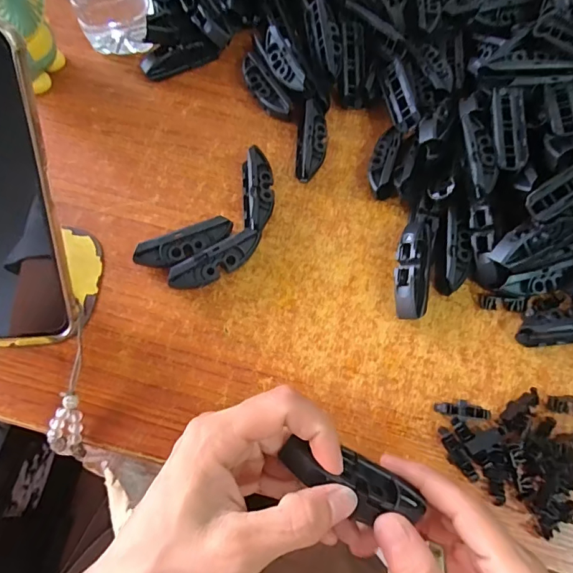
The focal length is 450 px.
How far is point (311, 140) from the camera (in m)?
0.354
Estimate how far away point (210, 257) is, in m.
0.307
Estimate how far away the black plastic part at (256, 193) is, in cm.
34.1
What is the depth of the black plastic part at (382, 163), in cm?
35.4
